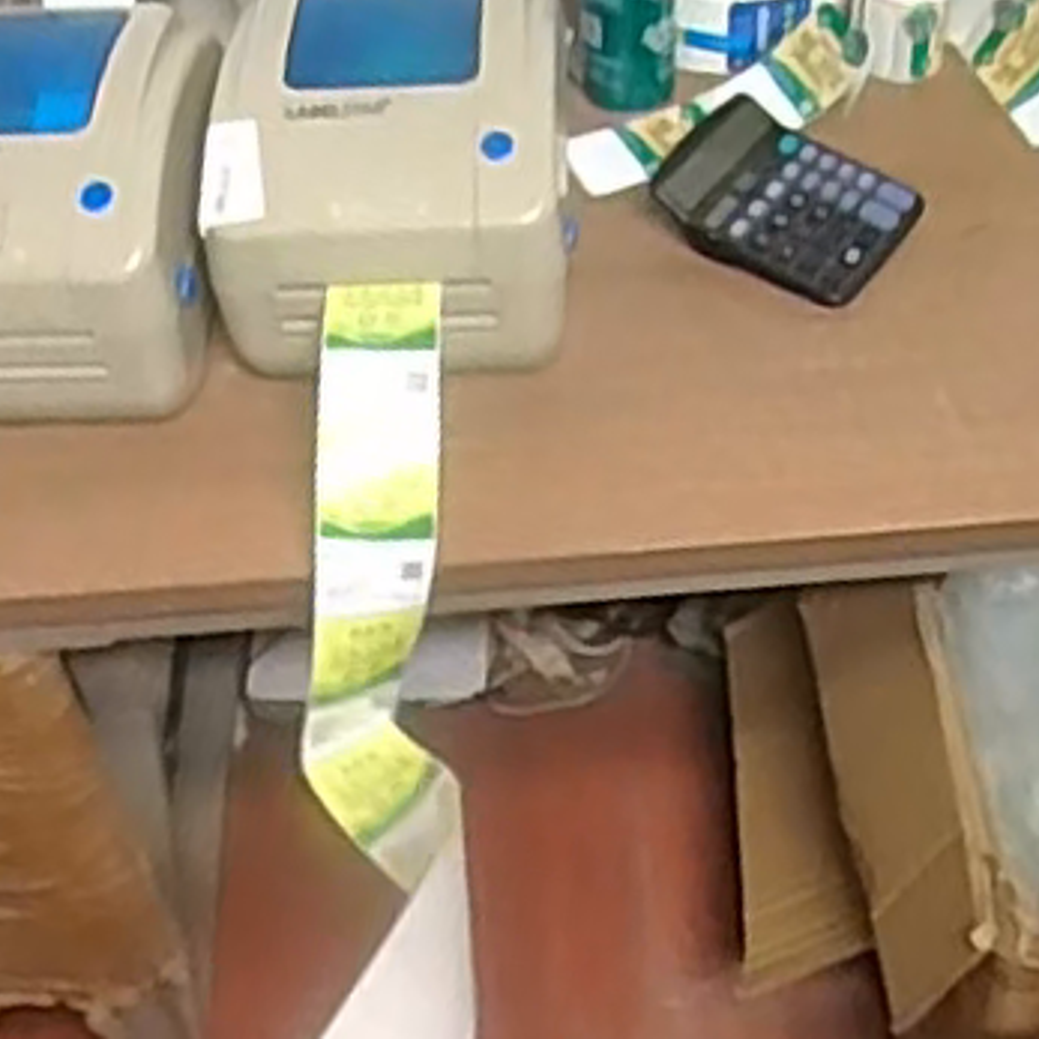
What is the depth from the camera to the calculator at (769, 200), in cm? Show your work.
Edges: (672, 149), (884, 265)
Physical span parallel to the image plane ~ 15.5 cm
Apparent span = sqrt((884 - 672)**2 + (265 - 149)**2) = 242 px
Focal length ~ 1750 px
Distance from the camera = focal length * physical span / apparent span = 1750 * 15.5 / 242 = 112.1 cm
